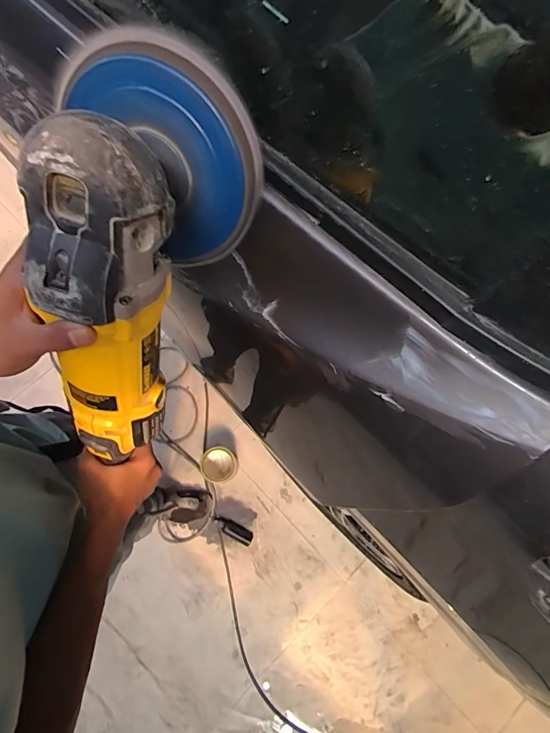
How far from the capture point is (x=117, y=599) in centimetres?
134.7

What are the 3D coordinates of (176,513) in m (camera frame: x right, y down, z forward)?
(-0.312, 0.469, 1.304)

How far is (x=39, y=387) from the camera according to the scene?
145.6cm

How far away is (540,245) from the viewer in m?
0.240

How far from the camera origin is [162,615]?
1249mm

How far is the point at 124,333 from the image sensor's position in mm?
294

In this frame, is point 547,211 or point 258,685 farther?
point 258,685

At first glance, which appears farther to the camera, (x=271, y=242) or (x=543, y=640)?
(x=543, y=640)

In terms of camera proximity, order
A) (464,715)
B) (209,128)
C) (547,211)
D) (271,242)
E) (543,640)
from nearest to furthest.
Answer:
(547,211) < (209,128) < (271,242) < (543,640) < (464,715)

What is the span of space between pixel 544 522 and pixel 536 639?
643 millimetres

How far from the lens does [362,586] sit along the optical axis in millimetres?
1312

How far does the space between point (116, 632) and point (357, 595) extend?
31.04 inches

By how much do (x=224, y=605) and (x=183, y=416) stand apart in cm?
61.9

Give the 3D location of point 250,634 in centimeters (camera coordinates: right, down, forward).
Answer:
(-7.8, 83.4, 127.4)

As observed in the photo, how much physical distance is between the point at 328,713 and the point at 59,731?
3.906ft

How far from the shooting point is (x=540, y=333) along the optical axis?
10.30 inches

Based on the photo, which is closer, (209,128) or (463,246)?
(463,246)

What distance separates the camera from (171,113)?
0.302 metres

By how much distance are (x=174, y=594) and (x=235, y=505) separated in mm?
310

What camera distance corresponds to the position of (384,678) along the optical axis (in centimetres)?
125.6

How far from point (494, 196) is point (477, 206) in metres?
0.012

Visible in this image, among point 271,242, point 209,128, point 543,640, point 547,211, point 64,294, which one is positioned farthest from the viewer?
point 543,640

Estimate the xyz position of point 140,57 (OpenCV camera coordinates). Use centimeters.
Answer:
(-9.3, -21.5, 28.6)
